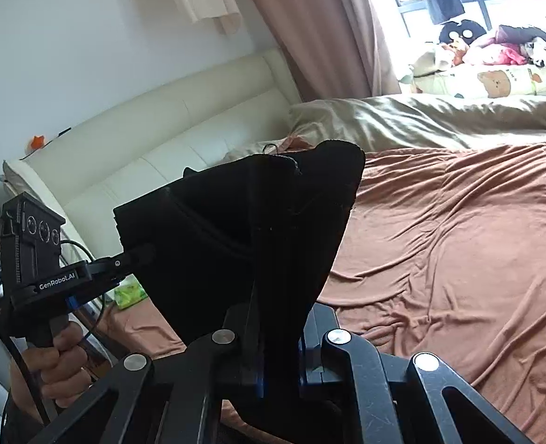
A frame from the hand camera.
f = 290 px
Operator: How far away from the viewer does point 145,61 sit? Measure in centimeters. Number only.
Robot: 107.5
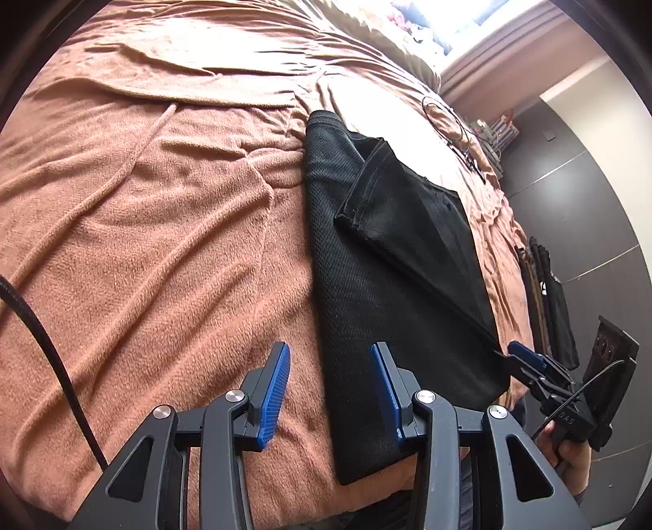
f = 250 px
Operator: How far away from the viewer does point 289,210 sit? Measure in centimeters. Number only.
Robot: 17.4
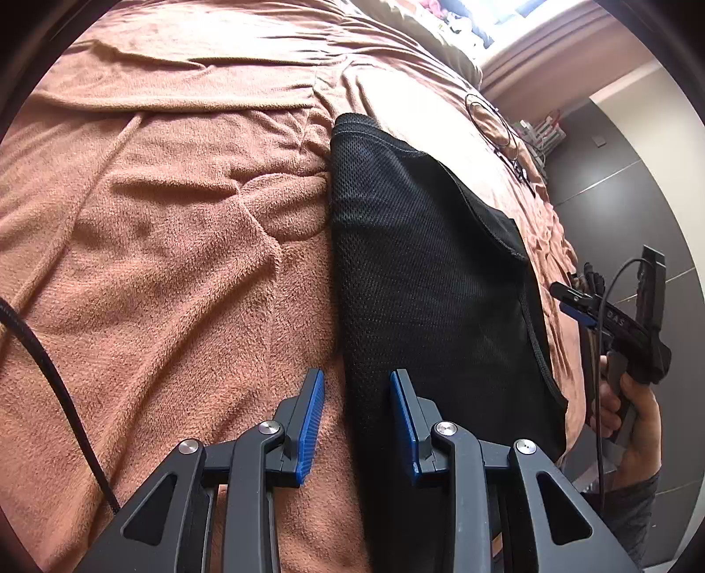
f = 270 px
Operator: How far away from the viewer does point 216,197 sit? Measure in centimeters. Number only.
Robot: 11.1
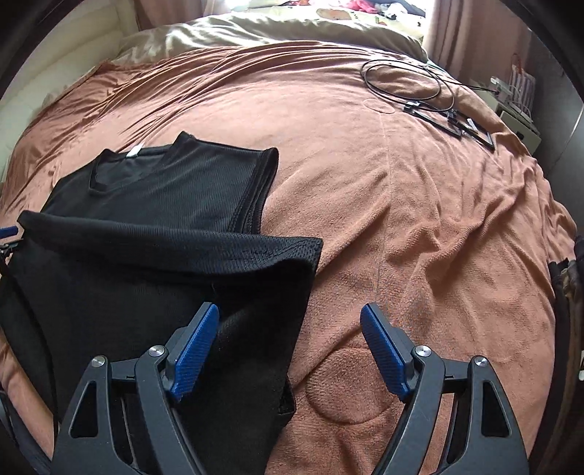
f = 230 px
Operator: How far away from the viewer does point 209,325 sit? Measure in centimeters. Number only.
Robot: 10.6
